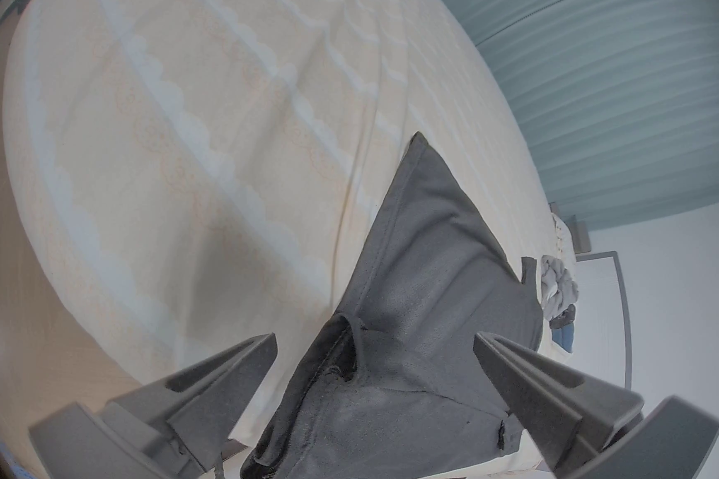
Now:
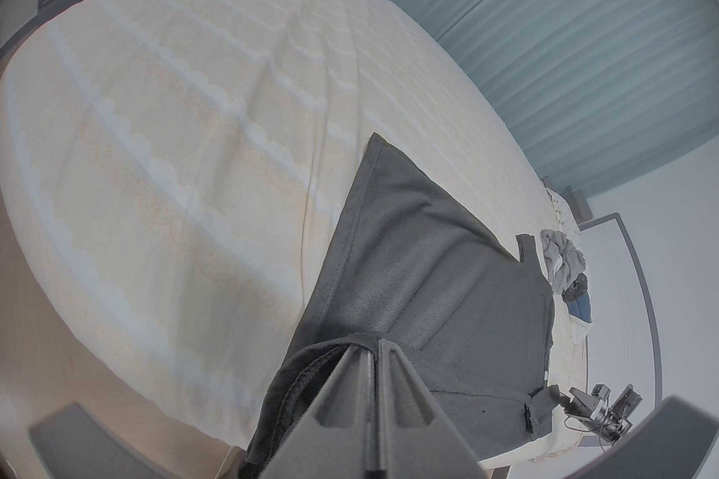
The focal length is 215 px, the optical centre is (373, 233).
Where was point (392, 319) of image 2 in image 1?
[412, 327]
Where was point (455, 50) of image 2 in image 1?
[491, 60]
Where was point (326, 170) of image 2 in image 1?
[370, 162]
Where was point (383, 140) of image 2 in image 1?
[425, 142]
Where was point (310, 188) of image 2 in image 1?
[352, 179]
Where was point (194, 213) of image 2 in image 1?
[225, 185]
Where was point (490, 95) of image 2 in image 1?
[516, 111]
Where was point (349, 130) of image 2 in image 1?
[396, 124]
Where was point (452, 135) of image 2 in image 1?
[481, 147]
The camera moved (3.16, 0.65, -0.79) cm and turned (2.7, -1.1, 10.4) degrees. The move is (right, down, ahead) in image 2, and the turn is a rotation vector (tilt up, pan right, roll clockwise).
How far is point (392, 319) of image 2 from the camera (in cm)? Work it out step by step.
Same point in image 1: (412, 327)
Lens distortion: small
Without the rotation = (412, 327) rotated by (-2.7, 1.1, -10.4) degrees = (435, 330)
Disparity in x = 435 − 392 = 43 px
Pixels from centre = 435 − 373 = 62 px
Depth = (focal length × move right − pixels from centre × move ahead) ÷ disparity = (215 × 3.16 − 62 × (-0.79)) ÷ 43 = (679.4 − (-48.98)) ÷ 43 = 728.38 ÷ 43 = 16.9 cm
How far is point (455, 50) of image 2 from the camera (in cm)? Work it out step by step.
Same point in image 1: (491, 60)
Lens distortion: too large to triangulate
Estimated depth ≈ 107.9 cm
